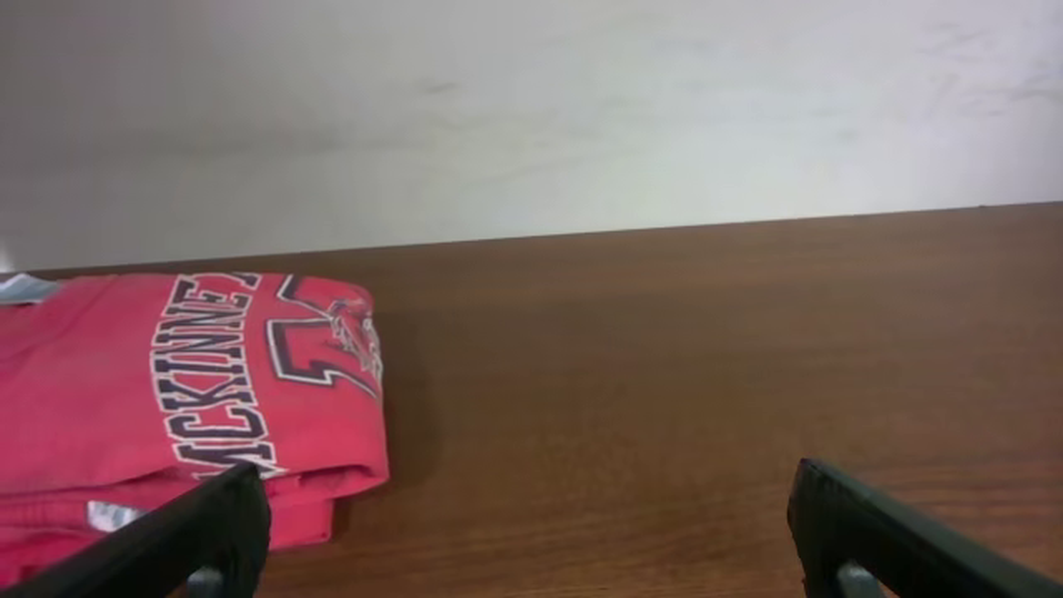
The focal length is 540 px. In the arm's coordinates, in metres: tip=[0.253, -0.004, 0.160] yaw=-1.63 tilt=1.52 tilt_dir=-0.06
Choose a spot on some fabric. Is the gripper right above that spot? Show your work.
Fabric: at (186, 374)
Where the gripper would land: below the image
Error right in the image ≈ -0.186 m
Error up in the image ≈ 0.162 m
Image right, in the arm's axes = (cos(yaw), sin(yaw)) = (cos(-1.63), sin(-1.63)) = (-0.059, -0.998)
Image up, in the arm's axes = (-sin(yaw), cos(yaw)) = (0.998, -0.059)
Move = error right × image right + error up × image up = -0.186 × (-0.059, -0.998) + 0.162 × (0.998, -0.059) = (0.173, 0.176) m
New position = tip + move = (0.253, -0.004) + (0.173, 0.176) = (0.426, 0.172) m
Distance to move = √(0.173² + 0.176²) = 0.247 m
Lined up (within 0.02 m)? 0.247 ≥ 0.02, so no
